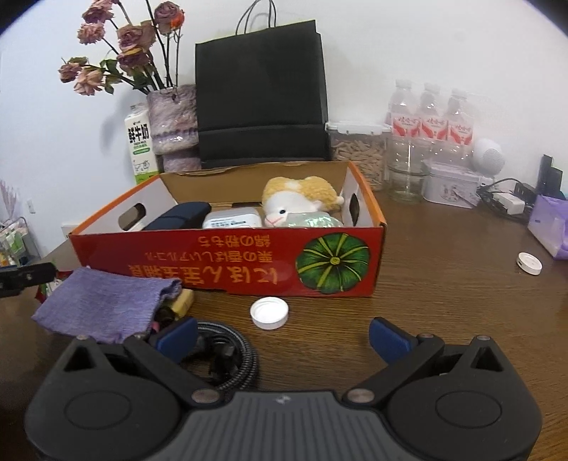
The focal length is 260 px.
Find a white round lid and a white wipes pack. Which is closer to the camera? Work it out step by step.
White round lid: pixel (269, 313), depth ≈ 21.2 cm
White wipes pack: pixel (233, 218), depth ≈ 27.9 cm
Comparison: 21.2 < 27.9
Closer: white round lid
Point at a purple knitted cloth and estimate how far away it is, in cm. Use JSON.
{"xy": [103, 305], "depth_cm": 19.5}
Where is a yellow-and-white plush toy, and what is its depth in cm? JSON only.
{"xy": [302, 197], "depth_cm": 31.7}
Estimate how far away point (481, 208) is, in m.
0.398
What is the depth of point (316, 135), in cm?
43.5
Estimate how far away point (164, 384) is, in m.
0.059
